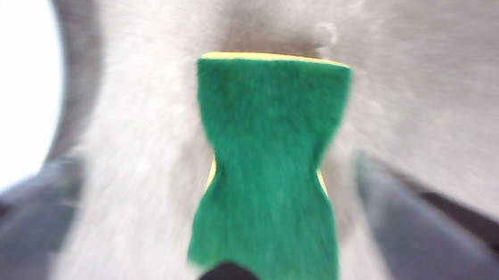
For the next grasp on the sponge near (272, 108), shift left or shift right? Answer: Right.
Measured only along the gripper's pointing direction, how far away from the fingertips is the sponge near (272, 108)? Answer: Roughly 0.036 m.
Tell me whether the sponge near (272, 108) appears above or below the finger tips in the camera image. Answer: Above.
